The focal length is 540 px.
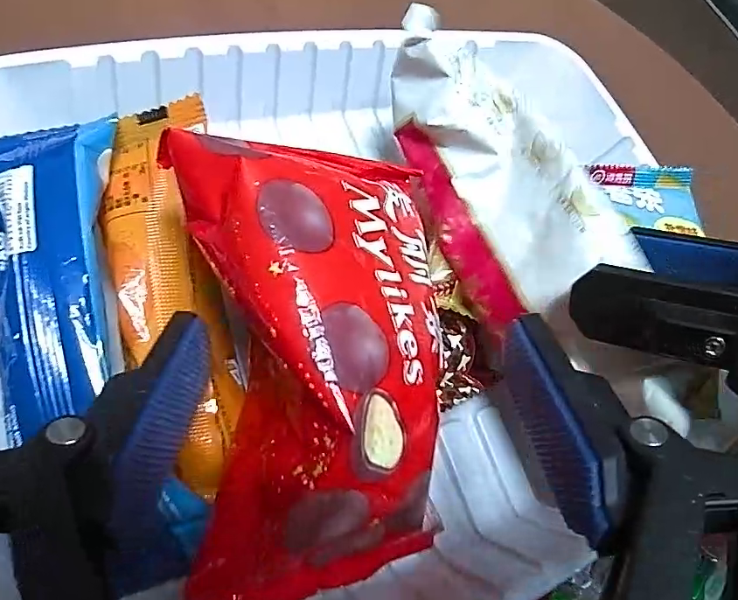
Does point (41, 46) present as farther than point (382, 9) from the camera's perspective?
No

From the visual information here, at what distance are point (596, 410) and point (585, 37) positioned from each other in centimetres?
30.9

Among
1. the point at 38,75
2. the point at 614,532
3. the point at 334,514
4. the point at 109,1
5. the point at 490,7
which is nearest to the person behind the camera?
the point at 614,532

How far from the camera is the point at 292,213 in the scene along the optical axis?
0.11 metres

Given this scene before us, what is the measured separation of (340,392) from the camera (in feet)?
0.33

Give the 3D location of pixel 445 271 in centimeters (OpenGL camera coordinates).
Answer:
(2.2, 0.8, -15.7)

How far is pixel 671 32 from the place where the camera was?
157.0 centimetres

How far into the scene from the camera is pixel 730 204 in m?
0.27

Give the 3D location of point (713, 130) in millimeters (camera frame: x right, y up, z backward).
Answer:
(241, 105, -307)

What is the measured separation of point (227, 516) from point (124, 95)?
0.443 ft

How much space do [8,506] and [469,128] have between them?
0.480 ft

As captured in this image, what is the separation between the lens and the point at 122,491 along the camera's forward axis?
0.07 meters

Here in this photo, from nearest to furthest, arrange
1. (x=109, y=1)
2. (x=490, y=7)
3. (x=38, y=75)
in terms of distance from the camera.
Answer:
(x=38, y=75)
(x=109, y=1)
(x=490, y=7)

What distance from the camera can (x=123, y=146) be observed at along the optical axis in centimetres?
14.1

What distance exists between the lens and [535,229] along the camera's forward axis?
5.76 inches

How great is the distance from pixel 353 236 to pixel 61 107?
4.56 inches

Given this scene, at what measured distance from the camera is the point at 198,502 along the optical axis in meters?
0.13

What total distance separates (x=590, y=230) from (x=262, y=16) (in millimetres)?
177

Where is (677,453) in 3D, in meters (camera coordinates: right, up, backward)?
(0.047, -0.026, -0.072)

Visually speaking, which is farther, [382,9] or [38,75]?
[382,9]

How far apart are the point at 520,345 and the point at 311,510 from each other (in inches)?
2.04

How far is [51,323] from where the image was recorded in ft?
0.40
